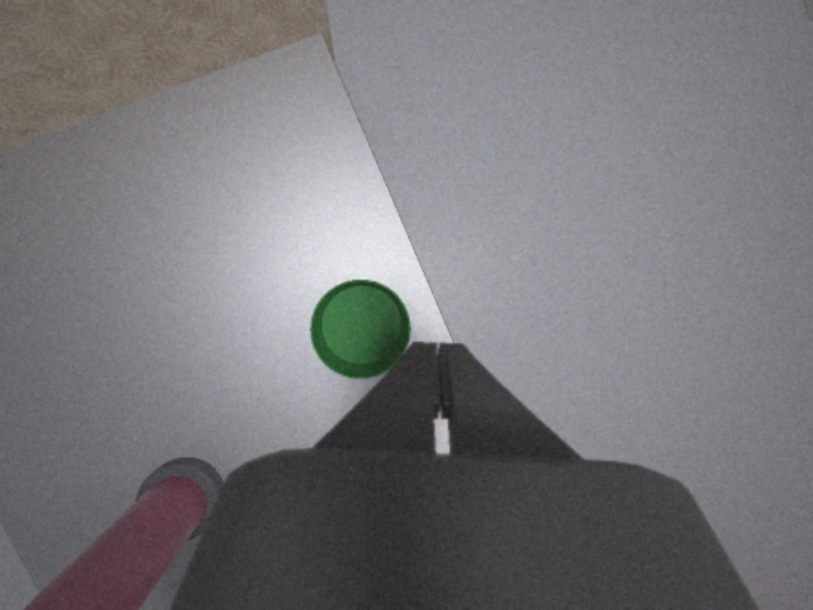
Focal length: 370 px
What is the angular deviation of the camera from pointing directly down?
6 deg

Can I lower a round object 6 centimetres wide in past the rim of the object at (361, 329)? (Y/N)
Y

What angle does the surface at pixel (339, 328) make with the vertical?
90 deg

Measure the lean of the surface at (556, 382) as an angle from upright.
90 deg

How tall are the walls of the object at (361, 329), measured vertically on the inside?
5 centimetres

